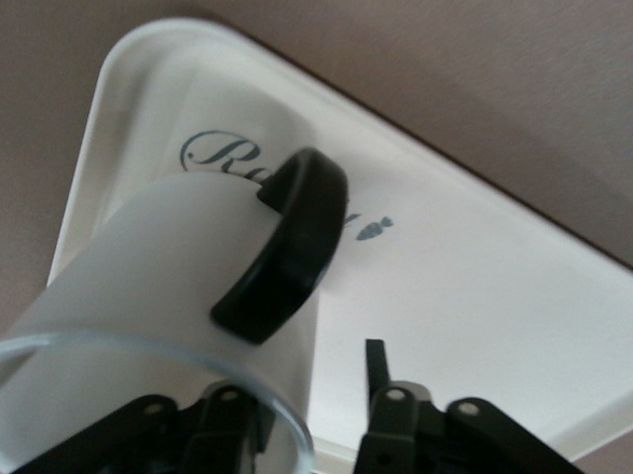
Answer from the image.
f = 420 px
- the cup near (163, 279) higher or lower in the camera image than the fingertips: Higher
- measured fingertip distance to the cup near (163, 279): 8.5 centimeters
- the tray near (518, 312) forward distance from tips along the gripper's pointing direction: 3.7 centimeters
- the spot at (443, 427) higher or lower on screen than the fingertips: Lower
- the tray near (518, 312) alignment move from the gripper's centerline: Right by 9.2 centimeters / up by 1.4 centimeters
